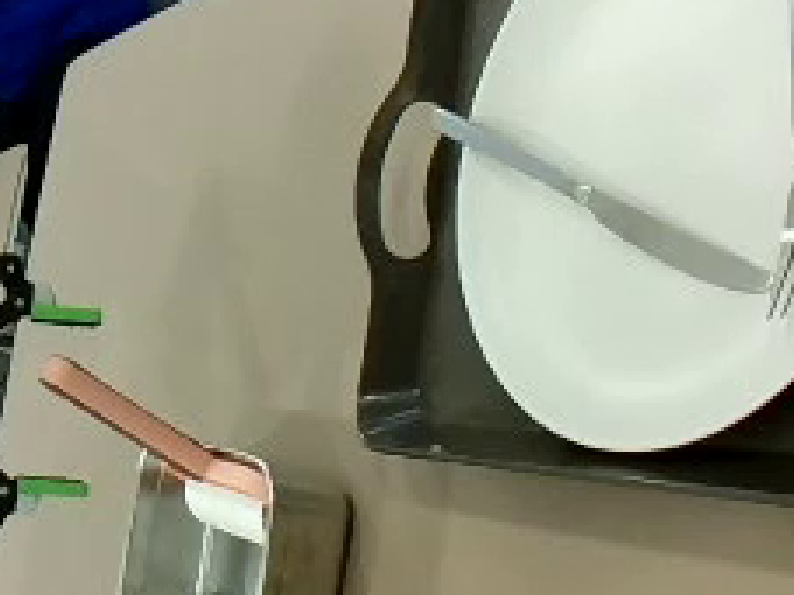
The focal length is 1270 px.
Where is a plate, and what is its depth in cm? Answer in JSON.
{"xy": [641, 61], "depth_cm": 52.9}
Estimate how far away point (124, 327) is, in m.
1.018
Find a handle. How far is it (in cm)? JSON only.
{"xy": [71, 383], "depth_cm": 67.8}
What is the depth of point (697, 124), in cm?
49.4
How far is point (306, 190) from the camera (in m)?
0.792
